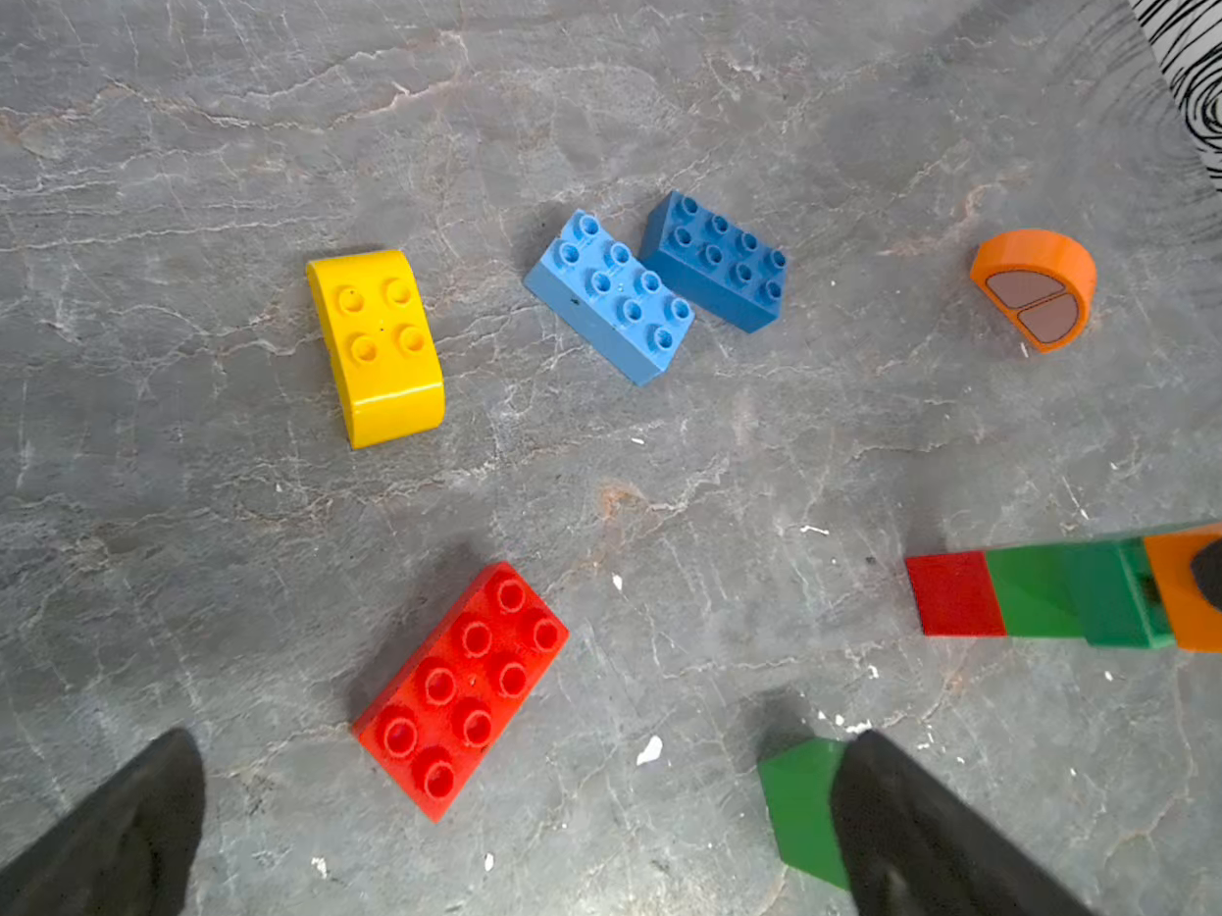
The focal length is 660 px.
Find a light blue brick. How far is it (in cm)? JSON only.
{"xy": [599, 288], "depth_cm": 25.7}
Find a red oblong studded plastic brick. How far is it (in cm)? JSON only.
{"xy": [429, 726], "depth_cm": 18.9}
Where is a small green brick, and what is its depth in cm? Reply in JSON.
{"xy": [795, 775], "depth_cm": 23.0}
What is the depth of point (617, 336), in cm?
25.7
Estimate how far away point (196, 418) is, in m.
0.21
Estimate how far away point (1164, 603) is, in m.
0.20
